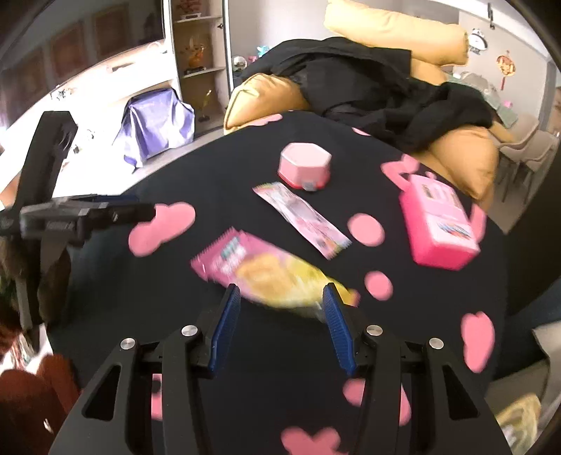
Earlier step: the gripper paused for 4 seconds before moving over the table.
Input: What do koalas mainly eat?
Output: Koalas mainly eat eucalyptus leaves.
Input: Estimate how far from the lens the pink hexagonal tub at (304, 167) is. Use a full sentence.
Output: The pink hexagonal tub at (304, 167) lies at roughly 25.1 centimeters from the camera.
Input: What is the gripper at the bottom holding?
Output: It doesn't appear to be holding anything, as its two fingers are apart with a wrapper lying on the table beyond them.
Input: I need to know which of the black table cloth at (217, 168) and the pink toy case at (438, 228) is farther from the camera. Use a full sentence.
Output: Out of the black table cloth at (217, 168) and the pink toy case at (438, 228), the one further from the camera is the black table cloth.
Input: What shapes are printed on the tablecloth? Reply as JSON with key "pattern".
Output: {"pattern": "pink hearts"}
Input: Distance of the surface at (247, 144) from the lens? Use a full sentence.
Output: The picture puts the surface at (247, 144) at a depth of 33.7 centimeters.
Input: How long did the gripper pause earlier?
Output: 4 seconds
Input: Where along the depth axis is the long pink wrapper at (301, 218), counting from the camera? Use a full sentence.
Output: By my estimate, the long pink wrapper at (301, 218) is 22.7 centimeters from the camera.
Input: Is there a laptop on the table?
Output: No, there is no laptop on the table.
